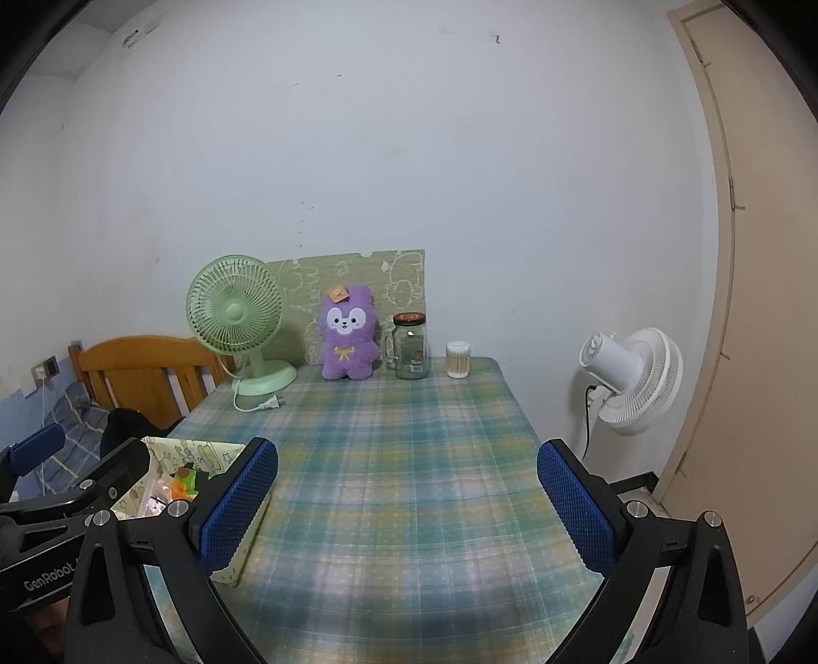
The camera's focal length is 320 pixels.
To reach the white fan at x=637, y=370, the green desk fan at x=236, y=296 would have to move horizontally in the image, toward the right.
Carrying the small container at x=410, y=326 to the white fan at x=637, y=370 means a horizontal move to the right in the frame.
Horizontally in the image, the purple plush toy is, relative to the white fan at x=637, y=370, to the left.
